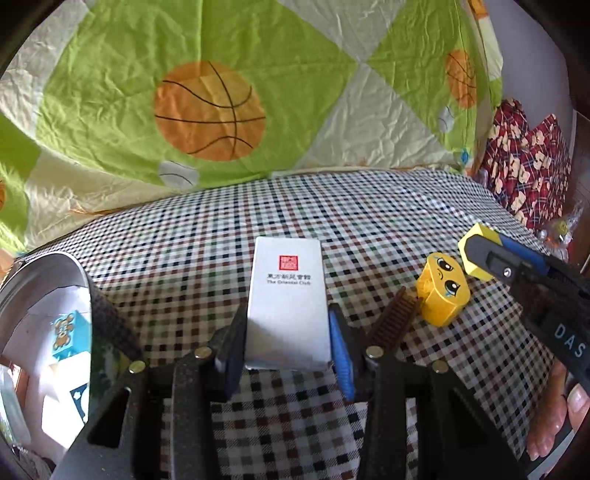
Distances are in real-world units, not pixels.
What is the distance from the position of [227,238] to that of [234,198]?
0.309 feet

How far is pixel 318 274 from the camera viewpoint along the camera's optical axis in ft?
0.403

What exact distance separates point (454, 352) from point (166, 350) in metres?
0.224

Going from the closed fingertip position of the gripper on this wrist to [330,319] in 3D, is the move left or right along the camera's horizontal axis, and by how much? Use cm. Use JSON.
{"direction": "right", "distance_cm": 2.1}

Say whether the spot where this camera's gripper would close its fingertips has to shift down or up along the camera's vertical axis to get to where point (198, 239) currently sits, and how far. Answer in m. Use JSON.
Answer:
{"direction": "up", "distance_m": 0.050}

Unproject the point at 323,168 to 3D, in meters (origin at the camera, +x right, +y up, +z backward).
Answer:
(0.061, 0.147, -0.375)

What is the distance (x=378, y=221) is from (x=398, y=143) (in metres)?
0.222

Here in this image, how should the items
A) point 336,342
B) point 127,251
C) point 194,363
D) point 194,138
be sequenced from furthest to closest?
1. point 194,138
2. point 127,251
3. point 336,342
4. point 194,363

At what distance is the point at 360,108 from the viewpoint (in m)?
0.304

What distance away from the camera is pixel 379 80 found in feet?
0.899

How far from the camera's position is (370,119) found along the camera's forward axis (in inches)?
12.63

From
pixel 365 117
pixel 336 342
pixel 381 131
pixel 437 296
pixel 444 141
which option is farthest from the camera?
pixel 444 141

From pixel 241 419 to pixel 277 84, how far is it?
362mm

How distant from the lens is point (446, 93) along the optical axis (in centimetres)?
30.3

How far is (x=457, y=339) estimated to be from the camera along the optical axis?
0.451 feet

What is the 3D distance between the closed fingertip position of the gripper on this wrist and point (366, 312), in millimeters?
75

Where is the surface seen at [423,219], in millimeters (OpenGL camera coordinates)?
(190, 46, -276)

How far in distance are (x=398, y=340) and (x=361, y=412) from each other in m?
0.055

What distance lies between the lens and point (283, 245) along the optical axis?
0.135 m

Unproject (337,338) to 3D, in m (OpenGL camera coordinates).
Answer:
(0.021, -0.037, -0.092)

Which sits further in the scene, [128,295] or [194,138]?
[194,138]

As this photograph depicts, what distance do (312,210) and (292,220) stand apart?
36mm

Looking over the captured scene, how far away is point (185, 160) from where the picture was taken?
0.289 metres

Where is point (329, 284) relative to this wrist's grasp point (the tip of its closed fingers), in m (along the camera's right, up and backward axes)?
(0.036, 0.007, -0.062)

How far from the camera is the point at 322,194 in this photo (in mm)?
320

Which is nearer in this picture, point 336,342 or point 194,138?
point 336,342

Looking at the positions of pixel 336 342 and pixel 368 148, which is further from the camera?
pixel 368 148
